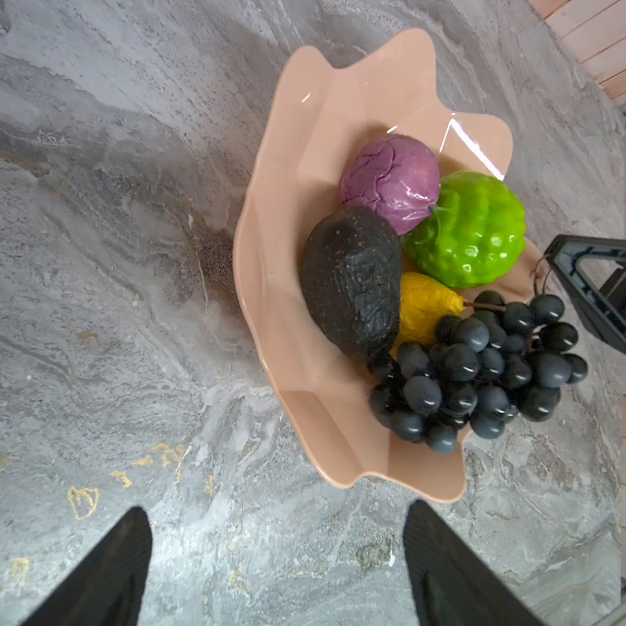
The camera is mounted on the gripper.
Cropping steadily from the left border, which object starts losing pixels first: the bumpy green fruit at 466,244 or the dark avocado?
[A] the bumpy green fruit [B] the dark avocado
[B]
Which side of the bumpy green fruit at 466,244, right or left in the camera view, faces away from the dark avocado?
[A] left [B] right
[B]
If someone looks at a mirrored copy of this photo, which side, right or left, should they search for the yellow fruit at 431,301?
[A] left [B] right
[A]
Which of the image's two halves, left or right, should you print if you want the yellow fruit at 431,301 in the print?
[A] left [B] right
[B]
